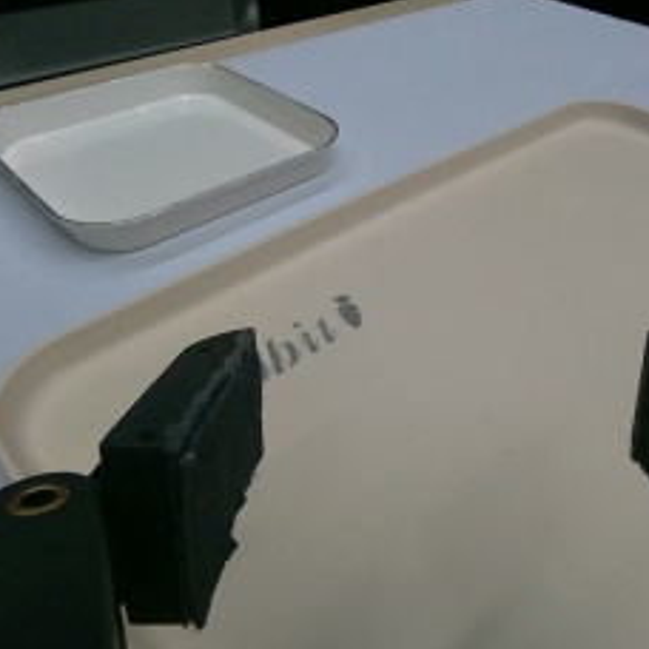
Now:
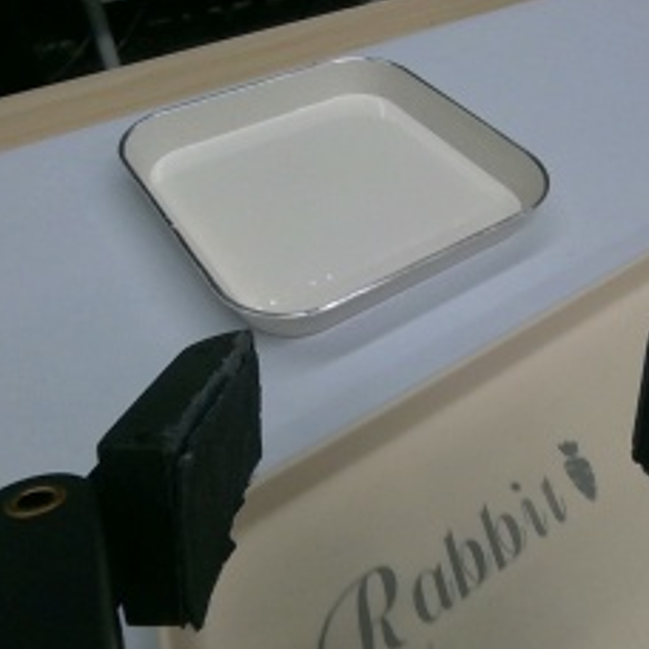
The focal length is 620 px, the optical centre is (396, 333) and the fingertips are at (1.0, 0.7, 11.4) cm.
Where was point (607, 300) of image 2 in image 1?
[382, 207]
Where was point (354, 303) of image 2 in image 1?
[171, 216]
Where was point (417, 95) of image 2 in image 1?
[236, 87]
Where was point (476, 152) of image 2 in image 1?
[283, 121]
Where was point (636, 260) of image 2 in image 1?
[403, 177]
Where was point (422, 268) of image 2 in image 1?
[232, 190]
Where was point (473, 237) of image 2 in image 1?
[275, 166]
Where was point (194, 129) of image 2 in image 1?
[43, 120]
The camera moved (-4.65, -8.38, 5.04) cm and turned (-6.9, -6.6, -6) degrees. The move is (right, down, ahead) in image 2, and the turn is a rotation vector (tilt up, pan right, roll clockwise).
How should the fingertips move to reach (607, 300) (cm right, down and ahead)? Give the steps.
Same point in image 1: (382, 207)
Lens distortion: small
With the camera's turn undone = (382, 207) rotated by (6.9, 6.6, 6) degrees = (472, 129)
Disparity in y = 129 - 300 = -171 px
Pixels from centre = 129 - 333 = -204 px
Depth = (focal length * move down - pixels from centre * move ahead) / disparity = (620 * (-8.38) - (-204) * 5.04) / (-171) = (-5195.6 - (-1028.16)) / (-171) = -4167.44 / (-171) = 24.4 cm
Right of the camera = (x - centre x) * depth / focal length = (607 - 396) * 24.4 / 620 = 8.3 cm
Down from the camera = (y - centre y) * depth / focal length = (300 - 333) * 24.4 / 620 = -1.3 cm
From the fingertips = (right, down, depth) - fingertips = (8.3, -1.3, 24.4) - (1.0, 0.7, 11.4) = (7.3, -2.0, 13.0) cm
If I closed now, would that point be between the fingertips? no
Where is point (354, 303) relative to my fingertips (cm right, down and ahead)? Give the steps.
Same point in image 1: (171, 216)
Lens distortion: small
With the camera's turn undone = (171, 216) rotated by (6.9, 6.6, 6) degrees = (260, 122)
Disparity in y = 122 - 303 = -181 px
Pixels from centre = 122 - 333 = -211 px
Depth = (focal length * move down - pixels from centre * move ahead) / disparity = (620 * (-8.38) - (-211) * 5.04) / (-181) = (-5195.6 - (-1063.44)) / (-181) = -4132.16 / (-181) = 22.8 cm
Right of the camera = (x - centre x) * depth / focal length = (354 - 396) * 22.8 / 620 = -1.5 cm
Down from the camera = (y - centre y) * depth / focal length = (303 - 333) * 22.8 / 620 = -1.1 cm
From the fingertips = (right, down, depth) - fingertips = (-1.5, -1.1, 22.8) - (1.0, 0.7, 11.4) = (-2.5, -1.8, 11.4) cm
If I closed now, would that point be between the fingertips? no
